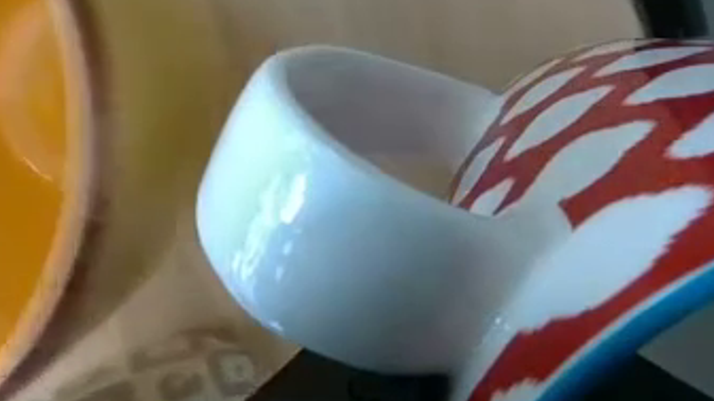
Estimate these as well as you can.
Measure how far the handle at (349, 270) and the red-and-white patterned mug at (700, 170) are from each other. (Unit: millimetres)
I'd say 36 millimetres.

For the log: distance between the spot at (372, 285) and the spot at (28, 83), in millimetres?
I'd say 135 millimetres.

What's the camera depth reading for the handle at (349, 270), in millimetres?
It's roughly 72 millimetres from the lens.

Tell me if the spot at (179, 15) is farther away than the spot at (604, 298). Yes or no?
yes

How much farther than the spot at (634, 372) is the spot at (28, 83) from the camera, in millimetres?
106 millimetres, approximately.

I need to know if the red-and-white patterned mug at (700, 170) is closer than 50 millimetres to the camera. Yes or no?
no

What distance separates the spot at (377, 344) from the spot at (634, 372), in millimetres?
My estimate is 25 millimetres.

